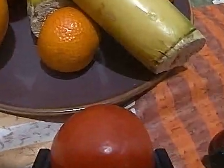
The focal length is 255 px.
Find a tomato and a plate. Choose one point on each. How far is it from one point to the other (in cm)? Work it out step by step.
Tomato: pixel (102, 154), depth ≈ 9.4 cm
Plate: pixel (62, 109), depth ≈ 12.6 cm
Offset in the image plane ≈ 2.5 cm
Depth offset = 12.6 - 9.4 = 3.2 cm
Total distance = √(offset in the image plane² + depth offset²) = √(2.5² + 3.2²) = 4.1 cm
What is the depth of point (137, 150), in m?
0.099
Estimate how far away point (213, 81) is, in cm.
15.1
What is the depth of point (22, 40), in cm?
16.4
